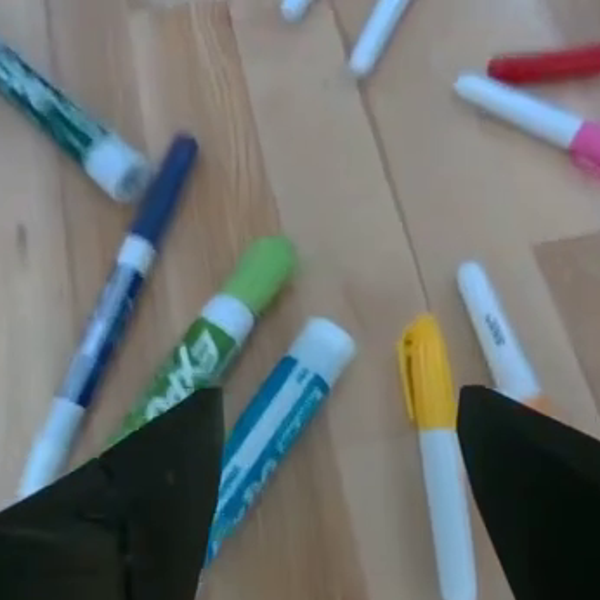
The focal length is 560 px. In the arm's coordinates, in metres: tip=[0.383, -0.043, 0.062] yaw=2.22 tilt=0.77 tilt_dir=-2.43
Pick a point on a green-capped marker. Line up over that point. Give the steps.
Green-capped marker: pixel (200, 358)
Spot straight below the gripper: (341, 471)
Gap right in the image ≈ -0.042 m
Gap up in the image ≈ 0.031 m
Image right, in the arm's axes = (cos(yaw), sin(yaw)) = (cos(2.22), sin(2.22)) = (-0.605, 0.797)
Image up, in the arm's axes = (-sin(yaw), cos(yaw)) = (-0.797, -0.605)
Move = gap right * image right + gap up * image up = -0.042 * (-0.605, 0.797) + 0.031 * (-0.797, -0.605) = (0.001, -0.052) m
New position = tip + move = (0.383, -0.043) + (0.001, -0.052) = (0.384, -0.095) m
Length of the move = sqrt(0.001^2 + (-0.052)^2) = 0.052 m
Lined up before the move (within 0.02 m)? 0.052 >= 0.02, so no
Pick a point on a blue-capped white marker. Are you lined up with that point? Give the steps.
Blue-capped white marker: pixel (281, 408)
Spot straight below the gripper: (341, 471)
Gap right in the image ≈ -0.017 m
Gap up in the image ≈ 0.015 m
Image right, in the arm's axes = (cos(yaw), sin(yaw)) = (cos(2.22), sin(2.22)) = (-0.605, 0.797)
Image up, in the arm's axes = (-sin(yaw), cos(yaw)) = (-0.797, -0.605)
Move = gap right * image right + gap up * image up = -0.017 * (-0.605, 0.797) + 0.015 * (-0.797, -0.605) = (-0.002, -0.023) m
New position = tip + move = (0.383, -0.043) + (-0.002, -0.023) = (0.381, -0.066) m
Length of the move = sqrt((-0.002)^2 + (-0.023)^2) = 0.023 m
Lined up (within 0.02 m)? 0.023 >= 0.02, so no
